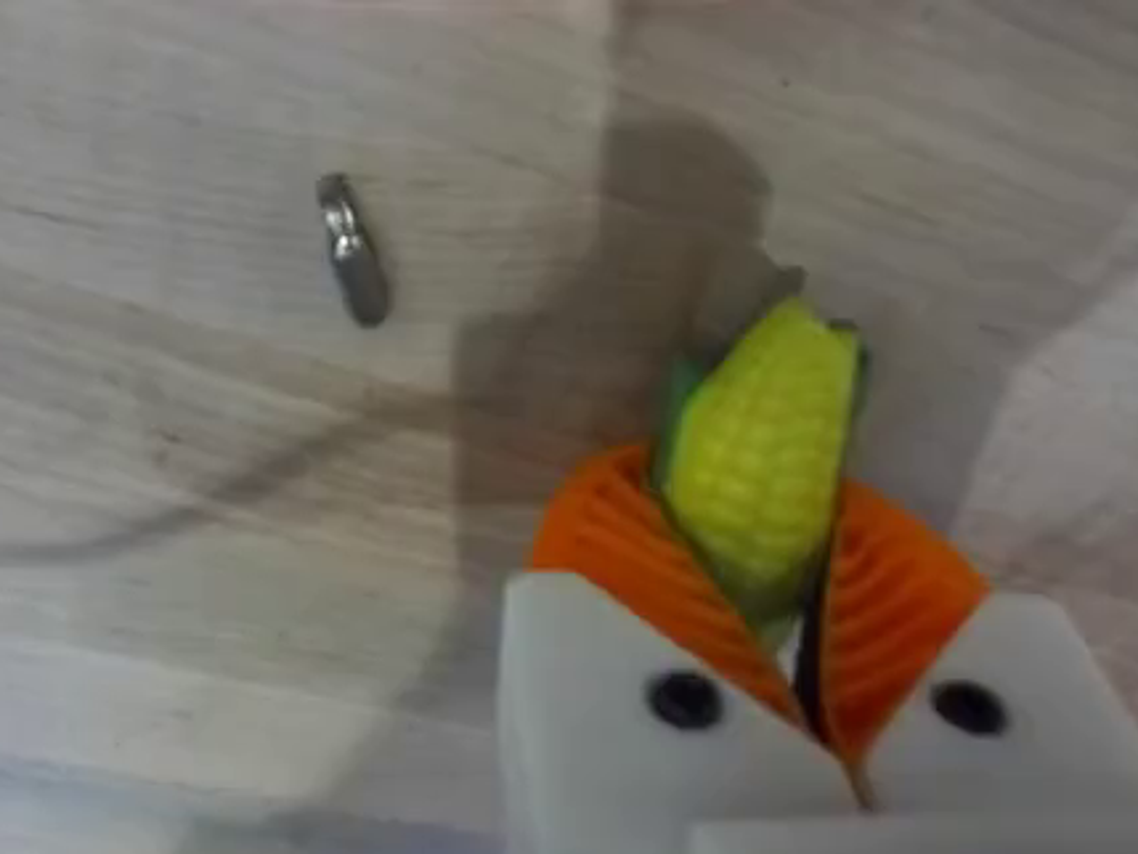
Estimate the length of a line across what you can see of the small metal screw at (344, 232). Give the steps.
Real span ≈ 2.8 cm
Endpoints: (324, 175), (379, 325)
Span in pixels = √((379 − 324)² + (325 − 175)²) = 160 px
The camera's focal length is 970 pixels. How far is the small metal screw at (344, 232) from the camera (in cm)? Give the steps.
Distance from the camera = focal length × real span / span in pixels = 970 × 2.8 / 160 = 17.0 cm
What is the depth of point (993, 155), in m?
0.167
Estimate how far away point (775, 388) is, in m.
0.174
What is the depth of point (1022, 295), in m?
0.181
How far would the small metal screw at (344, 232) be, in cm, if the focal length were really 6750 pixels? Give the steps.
Distance from the camera = focal length × real span / span in pixels = 6750 × 2.8 / 160 = 118.1 cm
